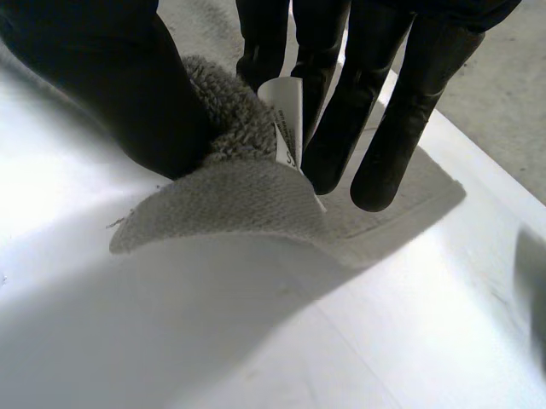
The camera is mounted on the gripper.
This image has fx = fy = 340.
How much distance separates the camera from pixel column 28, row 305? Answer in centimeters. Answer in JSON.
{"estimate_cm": 10.7}
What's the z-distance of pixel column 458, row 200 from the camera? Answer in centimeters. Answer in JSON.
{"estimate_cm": 34.7}
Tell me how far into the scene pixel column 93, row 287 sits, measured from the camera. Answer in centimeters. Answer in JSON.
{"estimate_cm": 12.0}
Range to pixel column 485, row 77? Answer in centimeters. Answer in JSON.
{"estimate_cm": 53.8}
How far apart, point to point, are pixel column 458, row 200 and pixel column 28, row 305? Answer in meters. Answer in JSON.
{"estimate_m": 0.365}
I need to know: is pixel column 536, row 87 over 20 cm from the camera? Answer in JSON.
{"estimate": true}
